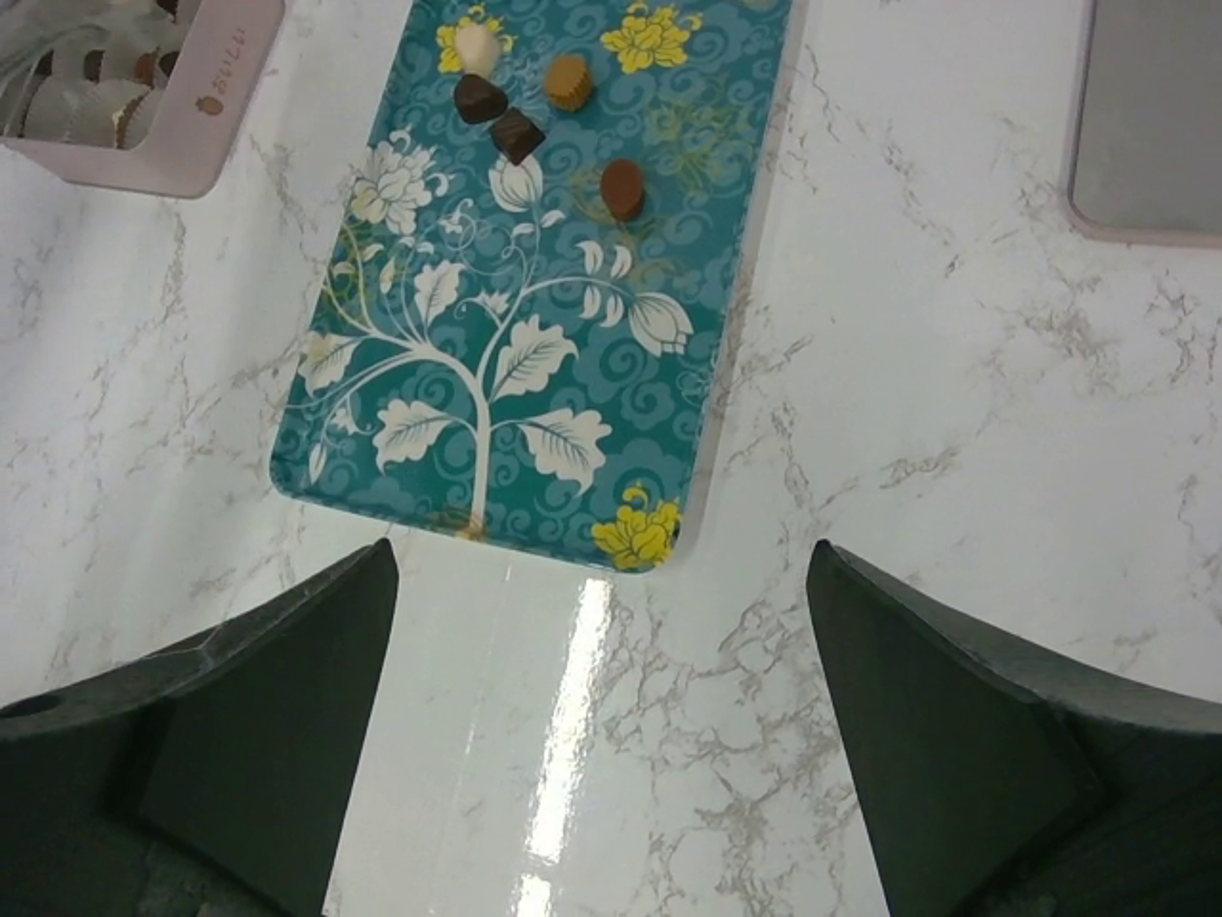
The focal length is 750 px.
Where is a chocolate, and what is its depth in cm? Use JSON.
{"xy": [482, 104], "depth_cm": 47.7}
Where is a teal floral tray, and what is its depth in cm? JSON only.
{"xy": [503, 381], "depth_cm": 43.9}
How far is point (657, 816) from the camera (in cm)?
36.3
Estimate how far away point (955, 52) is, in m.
0.405
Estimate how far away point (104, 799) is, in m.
0.065
